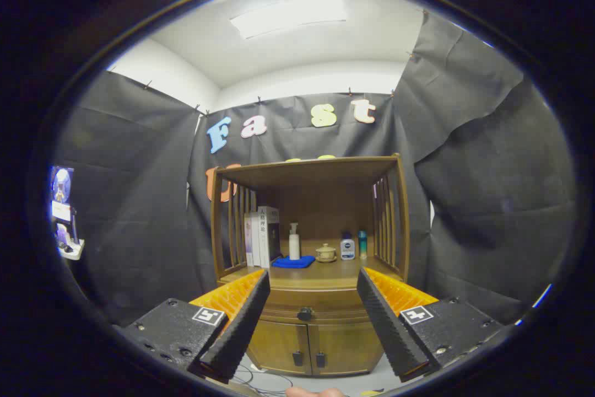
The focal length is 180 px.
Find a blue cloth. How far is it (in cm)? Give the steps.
Position in the image: (282, 262)
Opposite edges: (272, 263), (313, 261)
Size in the image = sqrt((313 - 272)**2 + (263 - 261)**2) = 41 px
Actual size ~ 15.6 cm
Depth = focal length * actual size / size in the image = 180 * 15.6 / 41 = 68.5 cm
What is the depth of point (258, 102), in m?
1.375
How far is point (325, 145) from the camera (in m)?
1.235
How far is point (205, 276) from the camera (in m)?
0.997
